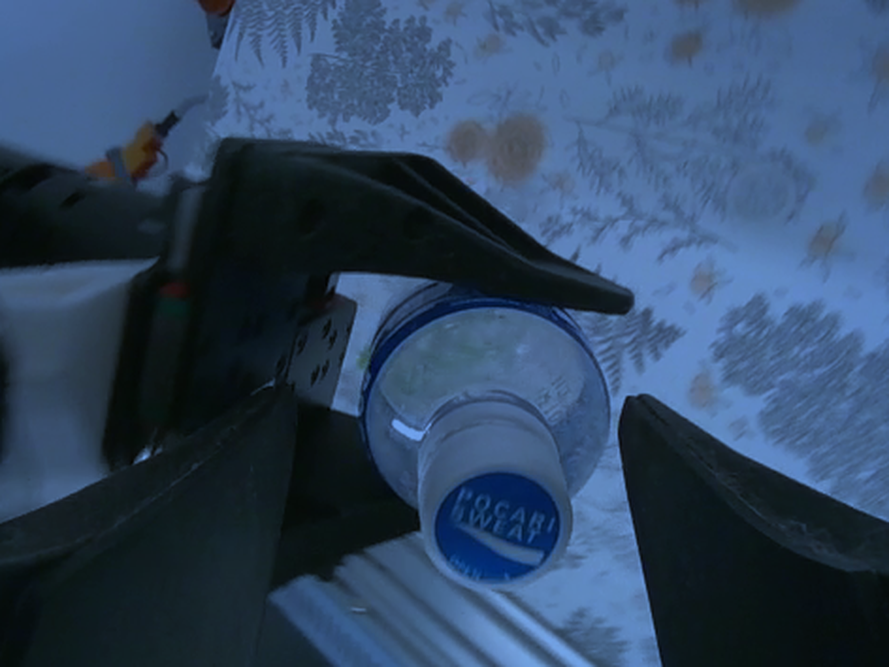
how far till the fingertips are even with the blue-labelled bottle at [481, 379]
Estimated 19 millimetres.
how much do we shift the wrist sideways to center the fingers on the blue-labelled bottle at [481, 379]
Probably 5 millimetres to the right.
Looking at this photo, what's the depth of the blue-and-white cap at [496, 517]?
Roughly 139 millimetres.
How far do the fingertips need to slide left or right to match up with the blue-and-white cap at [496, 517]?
Roughly 8 millimetres to the right for the blue-and-white cap at [496, 517].
